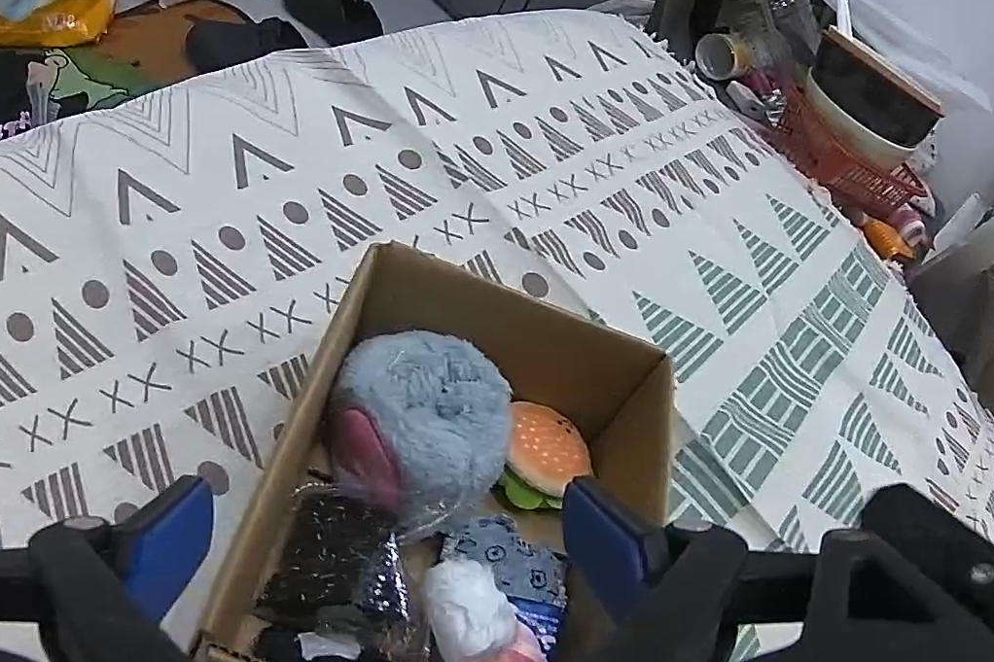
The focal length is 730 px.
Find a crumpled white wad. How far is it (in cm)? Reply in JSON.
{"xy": [472, 607], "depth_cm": 26.3}
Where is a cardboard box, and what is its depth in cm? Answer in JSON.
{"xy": [632, 354], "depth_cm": 32.9}
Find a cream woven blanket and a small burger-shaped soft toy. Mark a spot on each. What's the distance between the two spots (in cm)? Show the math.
Cream woven blanket: at (165, 252), depth ~ 39.5 cm
Small burger-shaped soft toy: at (545, 451), depth ~ 34.2 cm
Difference across the image ~ 22.6 cm
Depth difference = 39.5 - 34.2 = 5.3 cm
Straight-line distance = sqrt(difference across the image**2 + depth difference**2) = sqrt(22.6**2 + 5.3**2) = 23.2 cm
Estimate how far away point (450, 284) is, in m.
0.33
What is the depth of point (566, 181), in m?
0.54
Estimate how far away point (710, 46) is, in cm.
81.7
